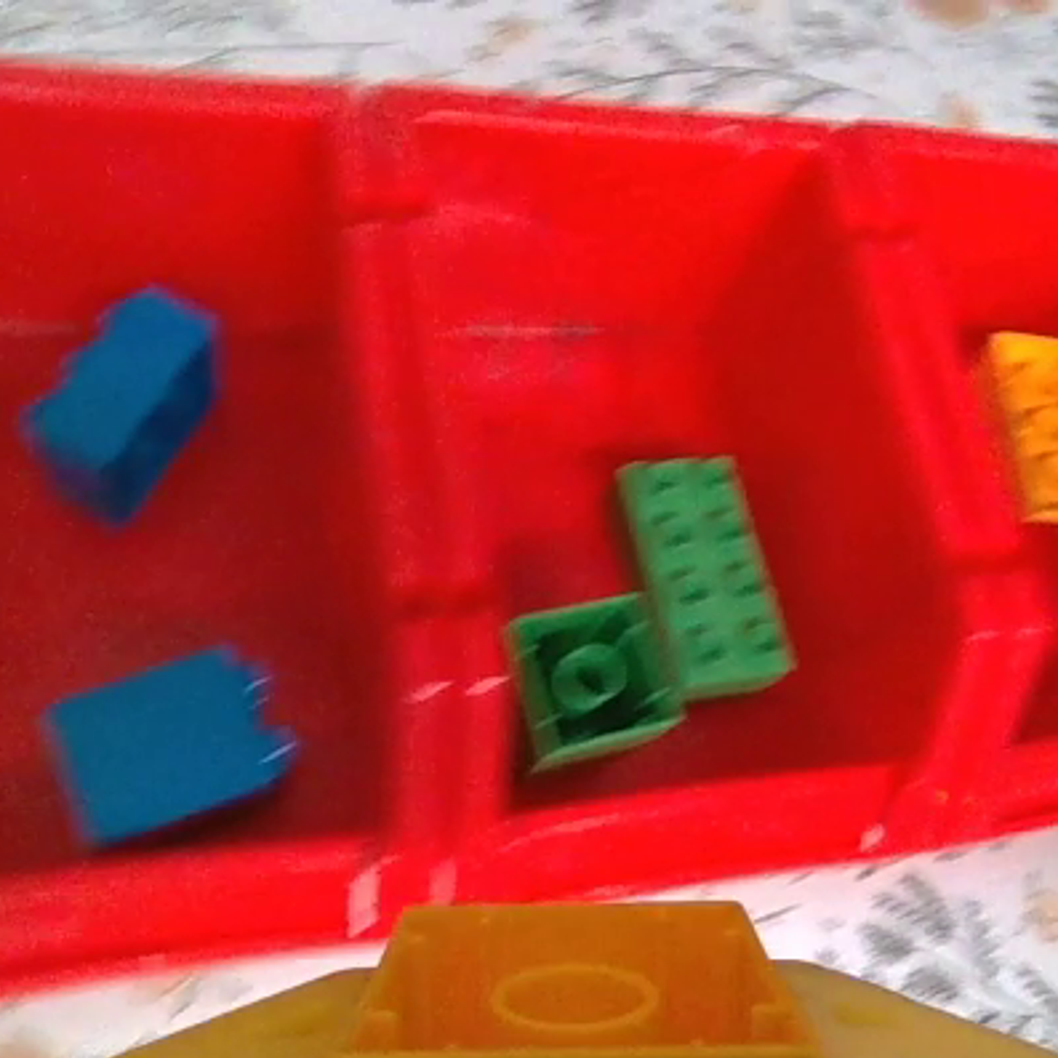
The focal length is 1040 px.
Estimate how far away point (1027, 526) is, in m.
0.329
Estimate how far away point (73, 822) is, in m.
0.231
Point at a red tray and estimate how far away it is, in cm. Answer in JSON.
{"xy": [483, 299], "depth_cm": 29.2}
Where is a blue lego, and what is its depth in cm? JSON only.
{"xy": [134, 398], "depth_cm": 23.6}
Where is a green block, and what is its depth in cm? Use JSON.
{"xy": [696, 547], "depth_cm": 27.4}
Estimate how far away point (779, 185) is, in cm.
26.6
